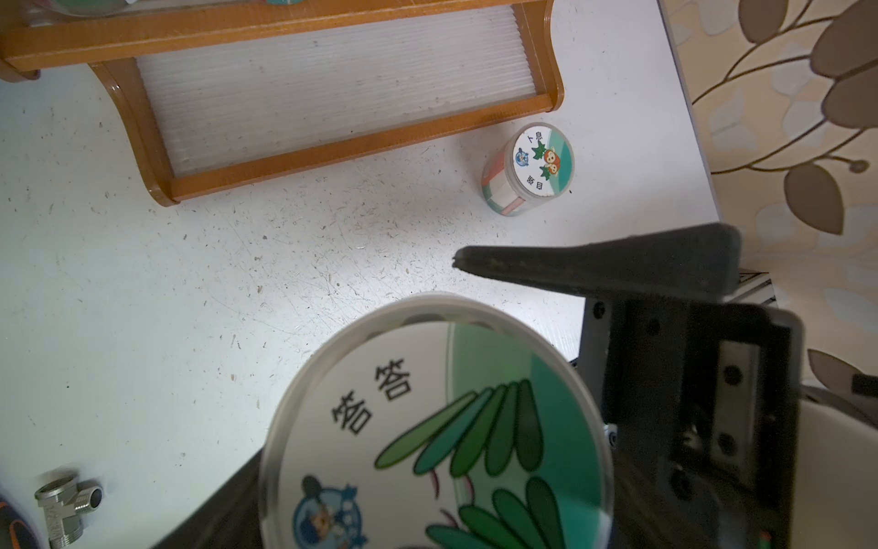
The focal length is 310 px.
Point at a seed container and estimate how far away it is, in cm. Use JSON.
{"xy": [437, 428], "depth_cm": 6.9}
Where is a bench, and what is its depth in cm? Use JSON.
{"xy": [190, 308], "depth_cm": 32.9}
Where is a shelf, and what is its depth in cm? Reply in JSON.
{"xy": [332, 148], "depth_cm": 35.9}
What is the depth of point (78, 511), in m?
0.286
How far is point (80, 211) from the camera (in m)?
0.309
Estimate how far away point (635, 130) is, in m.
0.485
